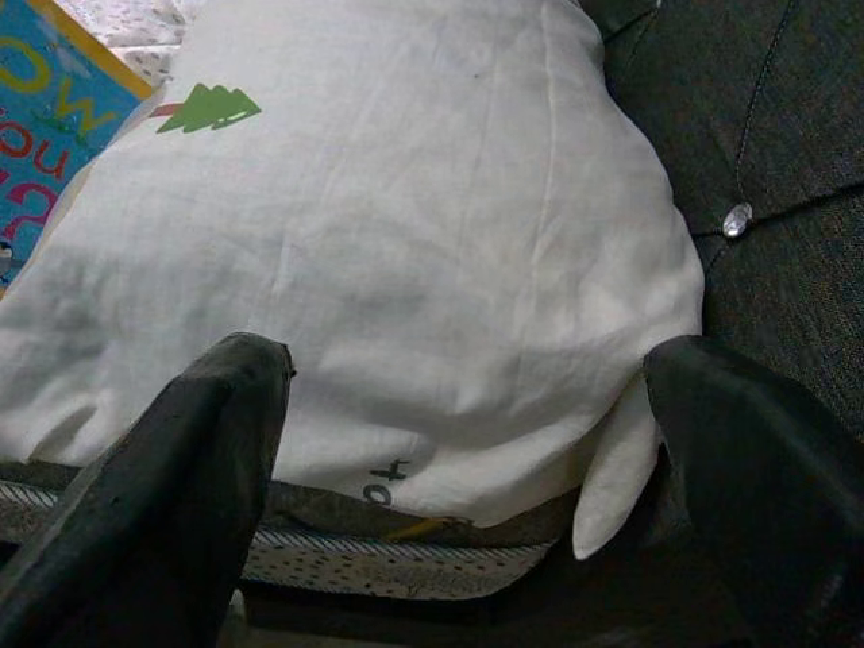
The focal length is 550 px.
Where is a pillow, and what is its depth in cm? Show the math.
Location: (405, 228)
Edges: (65, 193), (702, 301)
Size in the image = √((702 - 65)² + (301 - 193)²) = 646 px
Actual size ≈ 30.3 cm
Distance = focal length × actual size / size in the image = 550 × 30.3 / 646 = 25.8 cm
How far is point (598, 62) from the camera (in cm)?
38.9
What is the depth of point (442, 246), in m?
0.239
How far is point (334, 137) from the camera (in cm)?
25.4
